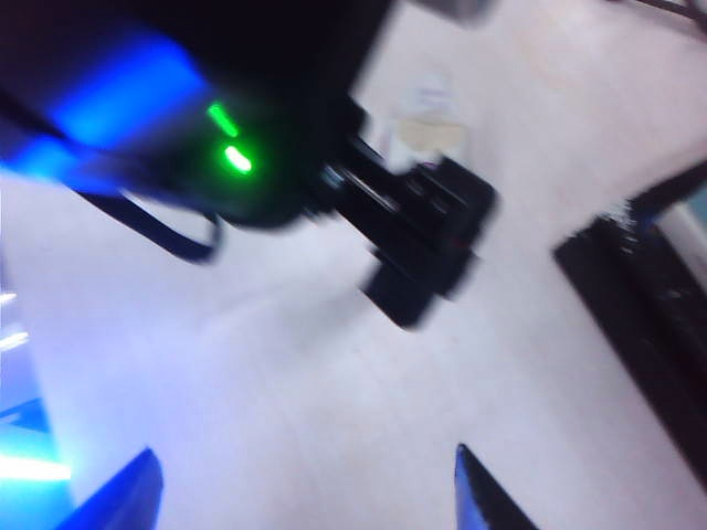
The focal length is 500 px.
- When you look at this picture and think about how far things are from the camera, which would you say is nearer, the surface at (x=445, y=48) or the surface at (x=30, y=109)?
= surface at (x=30, y=109)
- Please report the distance between the lens and the surface at (x=453, y=315). (in cm)
= 31.5
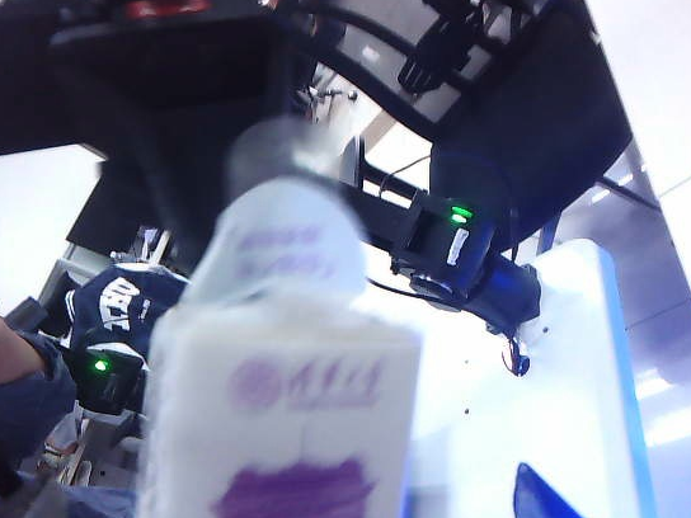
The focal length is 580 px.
- When you look at this picture and think about how far things are from the camera, which would you say is nearer, the surface at (x=614, y=56) or the surface at (x=649, y=265)?
= surface at (x=614, y=56)
- Please report the distance between the lens and the surface at (x=675, y=61). (in cm)
= 51.2
